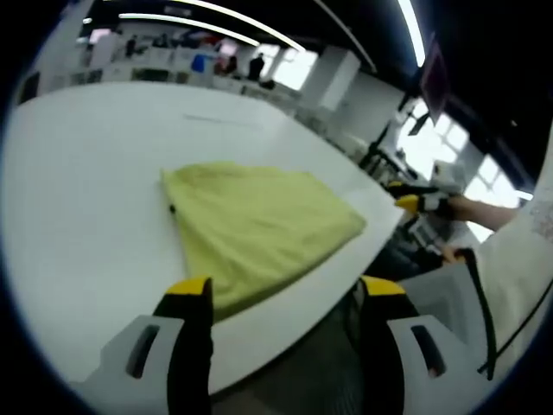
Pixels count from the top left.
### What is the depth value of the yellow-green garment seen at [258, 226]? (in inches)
About 9.5 inches.

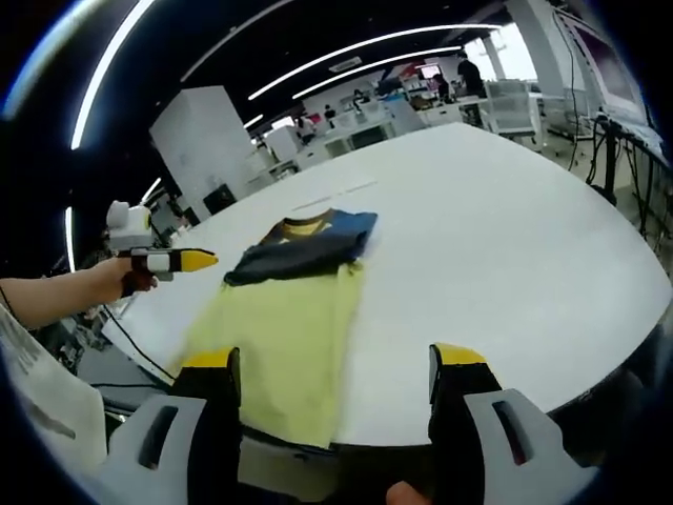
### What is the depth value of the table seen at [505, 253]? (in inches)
About 8.3 inches.

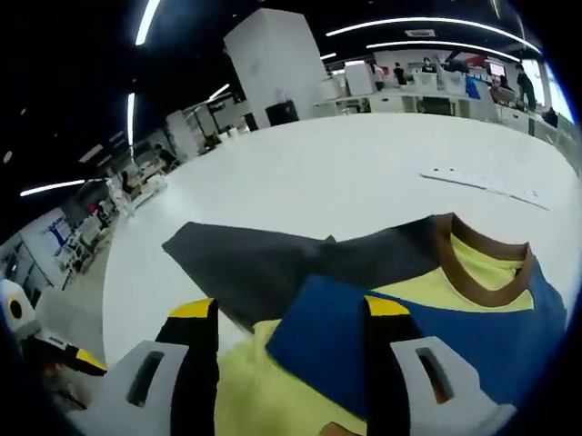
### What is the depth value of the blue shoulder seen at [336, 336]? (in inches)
About 4.7 inches.

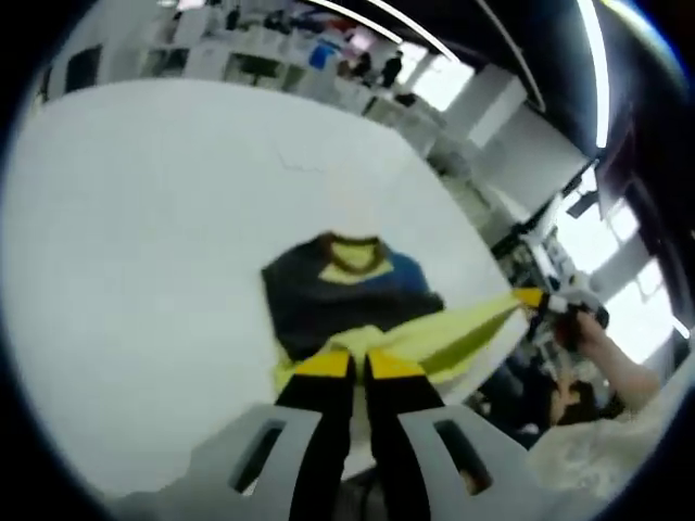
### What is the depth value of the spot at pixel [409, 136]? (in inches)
About 84.7 inches.

